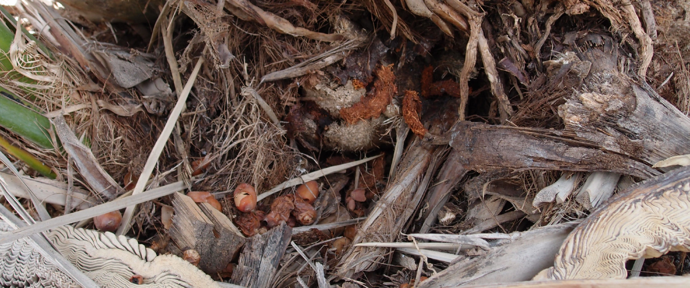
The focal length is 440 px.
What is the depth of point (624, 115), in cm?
40.1
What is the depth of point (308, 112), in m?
0.579
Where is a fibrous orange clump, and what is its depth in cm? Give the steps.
Position in the image: (373, 97)
Edges: (350, 123), (394, 74)
Size in the image = √((394 - 350)² + (123 - 74)²) = 66 px
Physical size ≈ 8.1 cm
Depth = focal length × physical size / size in the image = 440 × 8.1 / 66 = 54.0 cm
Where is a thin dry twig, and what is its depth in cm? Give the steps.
Position in the image: (159, 146)
Edges: (118, 233), (202, 52)
Size in the image = √((202 - 118)² + (233 - 52)²) = 200 px
Physical size ≈ 23.4 cm
Depth = focal length × physical size / size in the image = 440 × 23.4 / 200 = 51.5 cm
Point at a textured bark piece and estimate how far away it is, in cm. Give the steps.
Position in the image: (534, 150)
Edges: (452, 139), (657, 173)
Size in the image = √((657 - 452)² + (173 - 139)²) = 208 px
Physical size ≈ 20.0 cm
Depth = focal length × physical size / size in the image = 440 × 20.0 / 208 = 42.3 cm
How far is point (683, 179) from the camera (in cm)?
35.4
